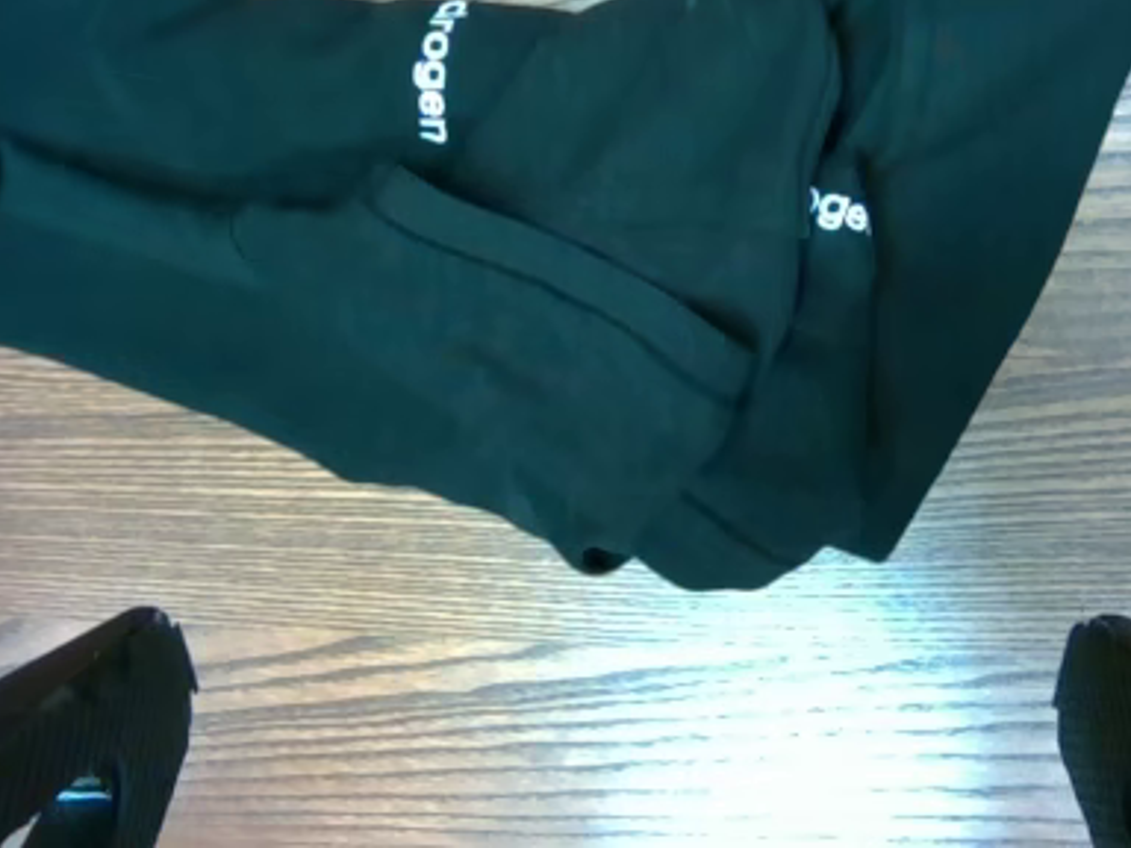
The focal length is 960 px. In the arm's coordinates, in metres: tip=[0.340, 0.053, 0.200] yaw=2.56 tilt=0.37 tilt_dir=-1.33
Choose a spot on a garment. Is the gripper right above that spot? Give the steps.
Garment: pixel (593, 263)
Going straight down, the gripper lands at: (807, 328)
Gap right in the picture ≈ -0.060 m
Gap up in the picture ≈ 0.018 m
Picture right, in the arm's axes = (cos(yaw), sin(yaw)) = (cos(2.56), sin(2.56)) = (-0.836, 0.549)
Picture up, in the arm's axes = (-sin(yaw), cos(yaw)) = (-0.549, -0.836)
Move = gap right × picture right + gap up × picture up = -0.060 × (-0.836, 0.549) + 0.018 × (-0.549, -0.836) = (0.040, -0.048) m
Goal = tip + move = (0.340, 0.053) + (0.040, -0.048) = (0.380, 0.005) m
Length of the move = √(0.040² + (-0.048)²) = 0.062 m
Lined up (within 0.02 m)? 0.062 ≥ 0.02, so no
